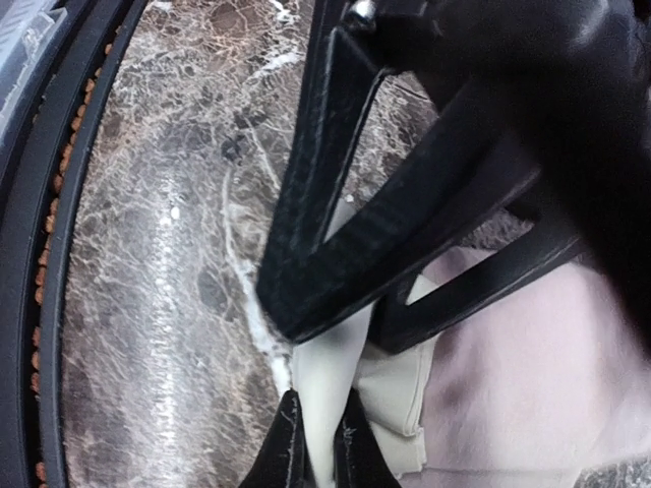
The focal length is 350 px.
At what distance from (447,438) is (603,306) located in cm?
10.5

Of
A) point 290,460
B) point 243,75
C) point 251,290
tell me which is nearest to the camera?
point 290,460

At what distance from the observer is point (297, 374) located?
83mm

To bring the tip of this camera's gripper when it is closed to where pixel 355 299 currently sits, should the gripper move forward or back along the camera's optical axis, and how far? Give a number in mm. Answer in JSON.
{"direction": "back", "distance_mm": 40}

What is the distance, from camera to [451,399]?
106mm

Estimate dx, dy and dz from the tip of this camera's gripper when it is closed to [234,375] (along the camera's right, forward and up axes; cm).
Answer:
(-2.6, 0.8, 1.1)

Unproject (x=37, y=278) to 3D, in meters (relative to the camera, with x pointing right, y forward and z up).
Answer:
(-0.106, 0.103, -0.013)

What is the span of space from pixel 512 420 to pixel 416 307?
0.068m

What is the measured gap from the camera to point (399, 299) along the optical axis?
0.325 ft

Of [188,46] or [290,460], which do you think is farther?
[188,46]

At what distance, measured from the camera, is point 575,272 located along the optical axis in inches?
5.16

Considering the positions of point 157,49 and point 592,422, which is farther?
point 157,49

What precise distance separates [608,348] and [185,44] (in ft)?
0.844

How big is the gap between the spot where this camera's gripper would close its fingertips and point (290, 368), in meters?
0.019

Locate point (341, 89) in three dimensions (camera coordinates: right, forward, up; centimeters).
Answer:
(0.5, 6.0, 2.9)

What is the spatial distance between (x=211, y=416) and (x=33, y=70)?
19.9 centimetres

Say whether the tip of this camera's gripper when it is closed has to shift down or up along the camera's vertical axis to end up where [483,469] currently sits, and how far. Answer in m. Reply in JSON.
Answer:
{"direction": "down", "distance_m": 0.029}

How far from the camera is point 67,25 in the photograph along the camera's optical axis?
0.149 m

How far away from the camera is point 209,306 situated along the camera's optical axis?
108 mm

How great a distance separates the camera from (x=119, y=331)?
0.101m

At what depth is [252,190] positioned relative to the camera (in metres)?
0.125

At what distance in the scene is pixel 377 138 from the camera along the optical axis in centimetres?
14.1

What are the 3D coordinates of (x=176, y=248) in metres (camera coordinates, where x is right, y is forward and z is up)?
(-0.048, 0.113, -0.001)

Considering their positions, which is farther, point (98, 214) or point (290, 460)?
point (98, 214)

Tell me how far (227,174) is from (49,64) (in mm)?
138

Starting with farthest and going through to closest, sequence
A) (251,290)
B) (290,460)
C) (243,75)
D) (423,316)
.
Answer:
(243,75), (251,290), (423,316), (290,460)

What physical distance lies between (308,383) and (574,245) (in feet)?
0.251
